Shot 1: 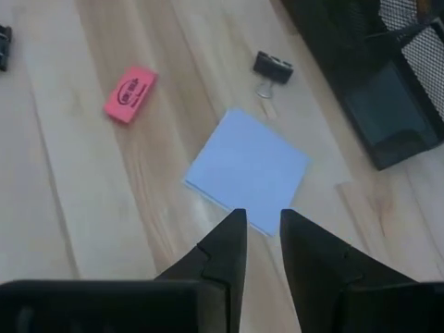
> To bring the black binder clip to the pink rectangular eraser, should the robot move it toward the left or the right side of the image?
Left.
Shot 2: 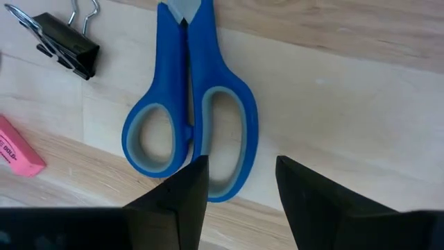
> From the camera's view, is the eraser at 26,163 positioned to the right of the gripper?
No.
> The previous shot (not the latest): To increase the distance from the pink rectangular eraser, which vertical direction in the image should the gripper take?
Down.
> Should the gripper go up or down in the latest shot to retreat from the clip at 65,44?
Down.
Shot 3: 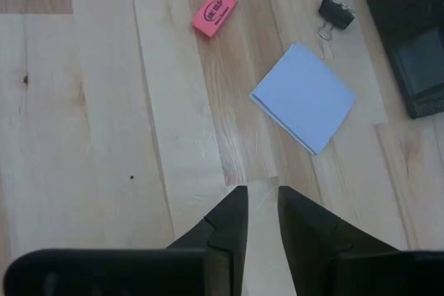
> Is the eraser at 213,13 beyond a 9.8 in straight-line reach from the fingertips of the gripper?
No.
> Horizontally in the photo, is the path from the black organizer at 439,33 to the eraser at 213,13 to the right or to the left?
Left.
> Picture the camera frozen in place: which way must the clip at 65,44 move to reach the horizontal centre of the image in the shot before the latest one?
Right.
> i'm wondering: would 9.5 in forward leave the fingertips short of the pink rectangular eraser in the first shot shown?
No.
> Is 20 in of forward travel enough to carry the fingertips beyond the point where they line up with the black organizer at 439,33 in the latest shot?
Yes.
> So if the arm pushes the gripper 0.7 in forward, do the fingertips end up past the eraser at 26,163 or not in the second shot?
No.
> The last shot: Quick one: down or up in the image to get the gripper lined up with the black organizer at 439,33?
Up.
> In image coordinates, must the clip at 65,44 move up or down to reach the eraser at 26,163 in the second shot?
Down.
